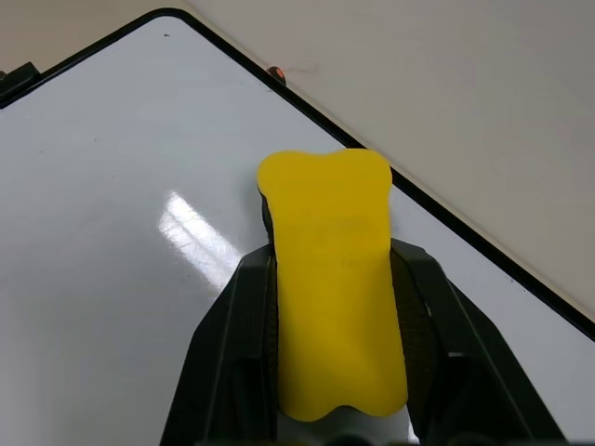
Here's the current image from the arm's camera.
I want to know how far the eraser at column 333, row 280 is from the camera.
roughly 8.8 centimetres
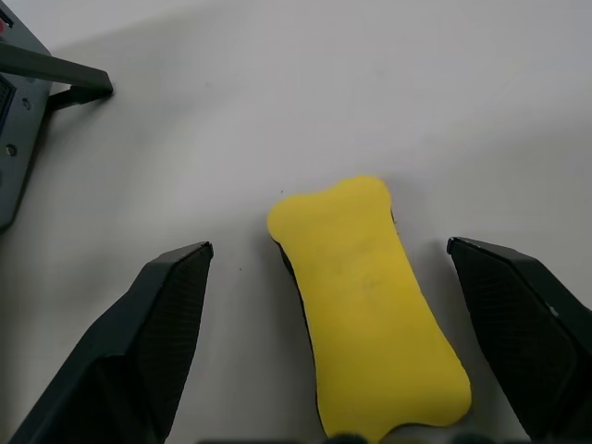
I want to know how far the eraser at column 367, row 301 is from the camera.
roughly 9.0 centimetres
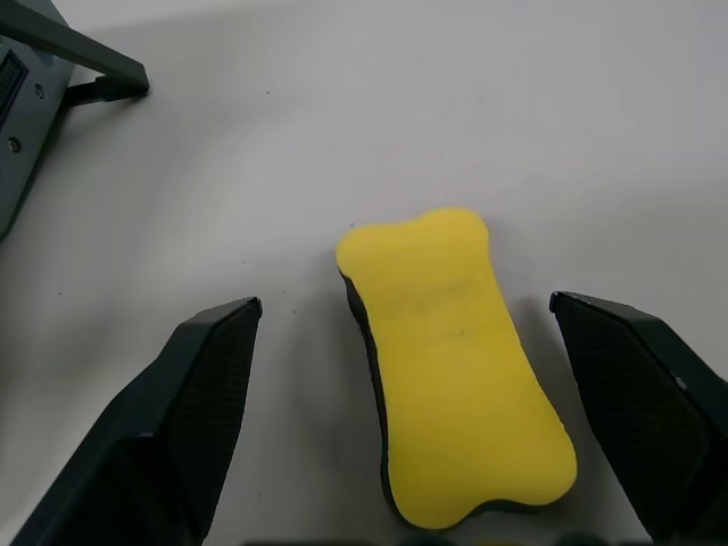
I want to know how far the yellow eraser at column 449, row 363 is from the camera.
roughly 9.1 centimetres
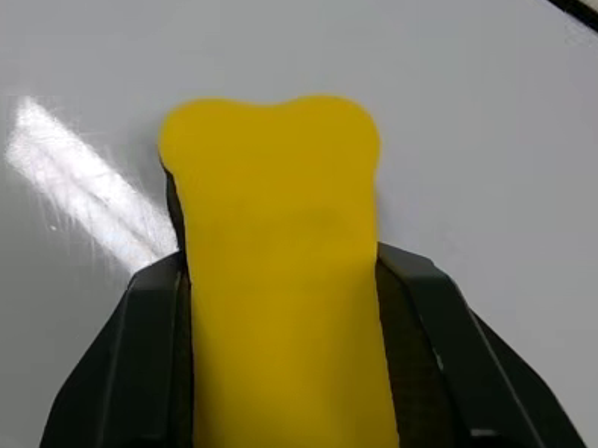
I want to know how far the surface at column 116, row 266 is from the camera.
roughly 11.8 centimetres
